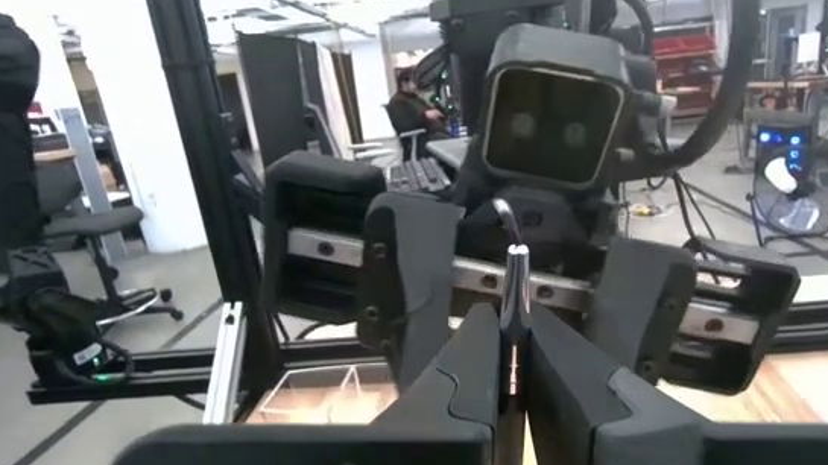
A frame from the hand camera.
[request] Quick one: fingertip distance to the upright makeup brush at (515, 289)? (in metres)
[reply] Approximately 0.012 m
